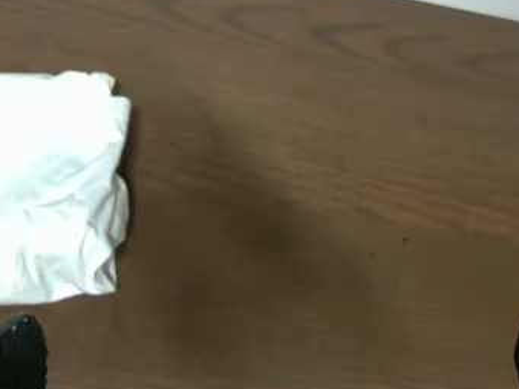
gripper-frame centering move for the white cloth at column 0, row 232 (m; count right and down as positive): (-0.190, 0.125)
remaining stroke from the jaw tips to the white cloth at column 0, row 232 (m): 0.218
